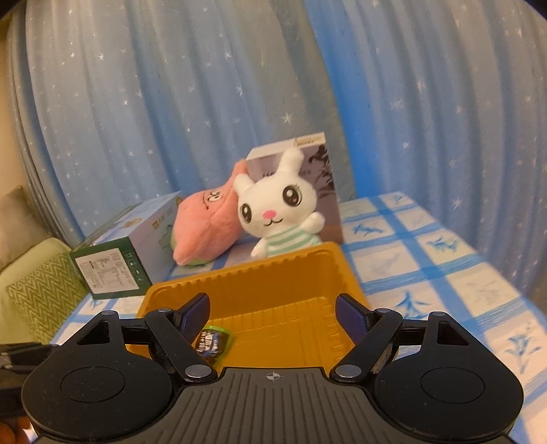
Relative to the camera, the surface at column 184, row 139 sits at a depth of 0.685 m.
The distance between the camera and the tray at pixel column 345, row 270 comes out to 0.268 m.
The offset in depth of the surface at column 209, row 330 relative to the surface at column 187, row 323 is 0.202 m.
The segment joining the surface at column 187, row 323 and the tray at pixel column 345, row 270 has a length of 0.205 m.
